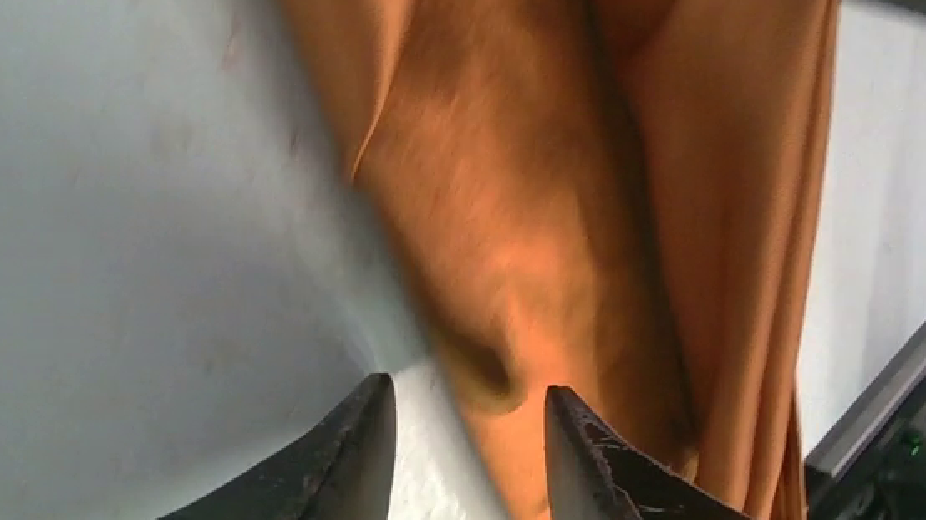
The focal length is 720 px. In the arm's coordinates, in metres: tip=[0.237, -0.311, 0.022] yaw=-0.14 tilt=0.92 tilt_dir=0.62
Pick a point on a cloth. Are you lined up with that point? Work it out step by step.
Cloth: at (545, 181)
Going straight down, the gripper lands at: (418, 380)
Offset right in the picture ≈ 0.018 m
Offset up in the picture ≈ 0.045 m
Picture right, in the arm's axes = (cos(yaw), sin(yaw)) = (cos(-0.14), sin(-0.14)) = (0.990, -0.140)
Picture up, in the arm's axes = (-sin(yaw), cos(yaw)) = (0.140, 0.990)
Move = offset right · picture right + offset up · picture up = 0.018 · (0.990, -0.140) + 0.045 · (0.140, 0.990) = (0.024, 0.042) m
New position = tip + move = (0.237, -0.311) + (0.024, 0.042) = (0.261, -0.269) m
Distance to move = √(0.024² + 0.042²) = 0.048 m
Lined up (within 0.02 m)? 0.048 ≥ 0.02, so no
